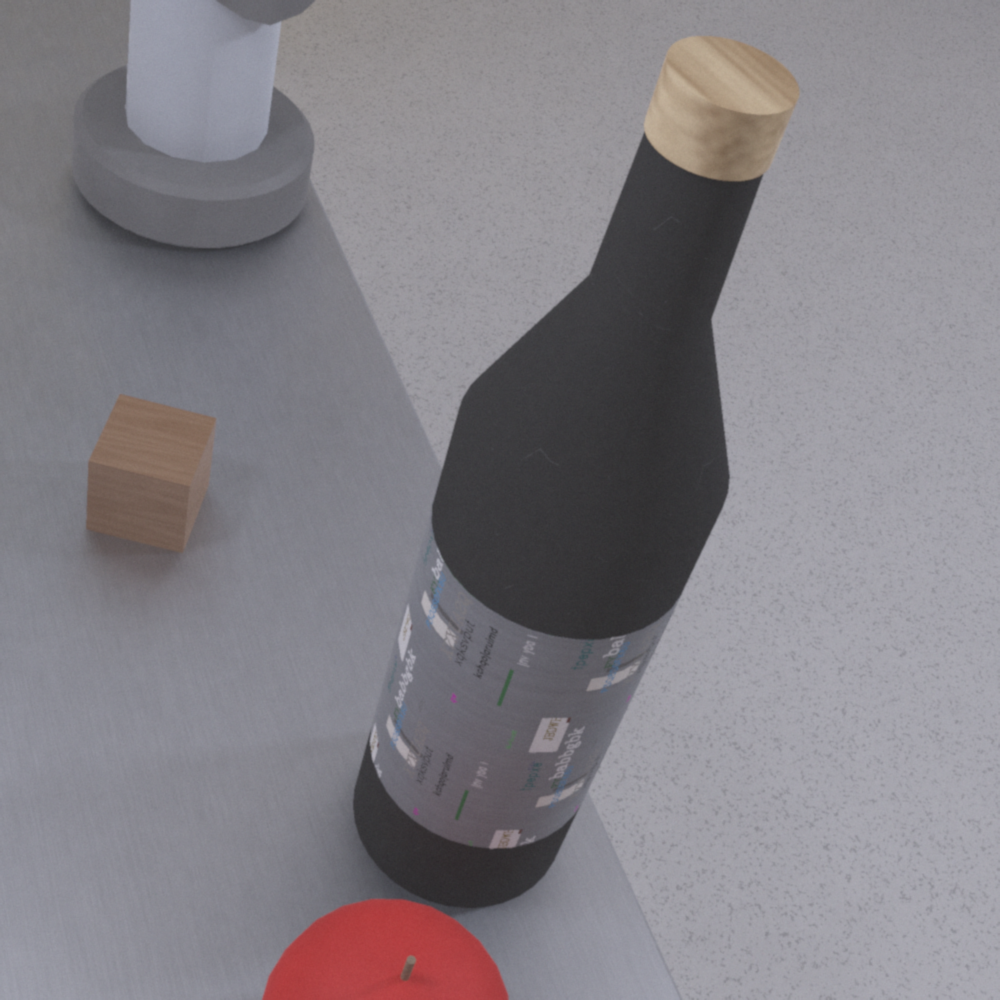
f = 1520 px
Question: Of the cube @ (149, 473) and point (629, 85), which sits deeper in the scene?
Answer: point (629, 85)

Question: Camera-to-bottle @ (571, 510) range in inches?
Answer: 15.0

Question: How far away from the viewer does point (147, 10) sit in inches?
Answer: 26.1

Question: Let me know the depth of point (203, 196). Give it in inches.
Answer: 27.4

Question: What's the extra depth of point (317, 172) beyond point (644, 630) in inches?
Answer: 58.0

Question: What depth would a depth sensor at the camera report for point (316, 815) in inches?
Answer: 20.8

